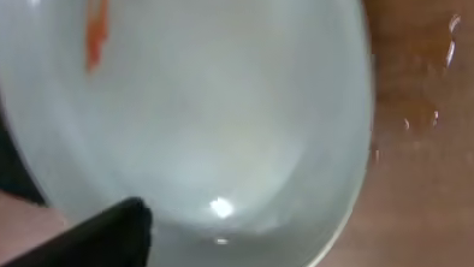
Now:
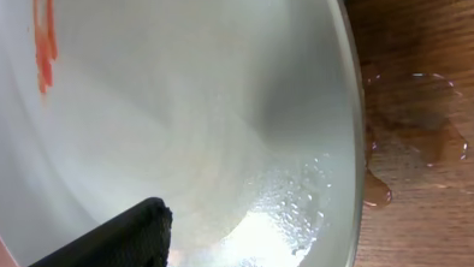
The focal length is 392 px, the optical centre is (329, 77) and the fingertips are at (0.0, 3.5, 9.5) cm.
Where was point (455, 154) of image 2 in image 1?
[428, 120]
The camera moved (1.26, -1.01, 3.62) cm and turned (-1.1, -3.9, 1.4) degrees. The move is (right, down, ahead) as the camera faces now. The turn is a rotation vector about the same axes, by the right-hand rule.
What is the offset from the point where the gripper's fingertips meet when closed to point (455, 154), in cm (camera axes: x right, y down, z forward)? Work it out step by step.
Same point in image 1: (428, 120)
Lens distortion: small
With the camera's turn undone = (428, 120) rotated by (1.1, 3.9, -1.4) degrees = (458, 110)
Shift in y = 110 - 154 = -44 px
Pixels from centre = 110 - 77 = 33 px
Depth = (focal length × move down - pixels from centre × move ahead) / shift = (392 × (-1.01) - 33 × 3.62) / (-44) = (-395.92 - 119.46) / (-44) = -515.38 / (-44) = 11.7 cm
Right of the camera = (x - centre x) × depth / focal length = (455 - 329) × 11.7 / 392 = 3.8 cm
Down from the camera = (y - centre y) × depth / focal length = (154 - 77) × 11.7 / 392 = 2.3 cm
Offset = (right, down, depth) - fingertips = (3.8, 2.3, 11.7) - (0.0, 3.5, 9.5) = (3.8, -1.2, 2.2) cm
Between the fingers? no
